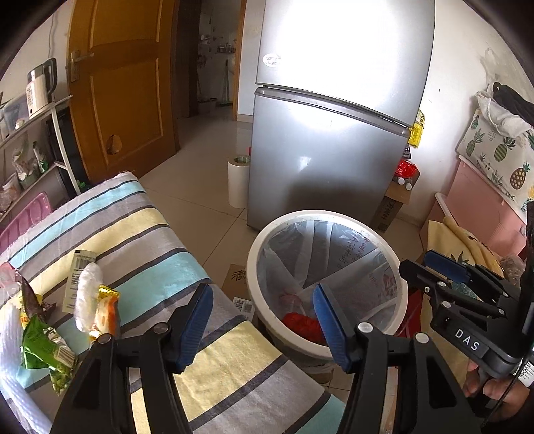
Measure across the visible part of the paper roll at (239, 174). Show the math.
Physical span: about 26.9 cm
Opposite edges: (239, 155), (239, 208)
Span in the image = 208 - 155 = 53 px
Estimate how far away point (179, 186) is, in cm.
116.7
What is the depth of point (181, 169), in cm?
131.0
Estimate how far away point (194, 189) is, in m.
1.154
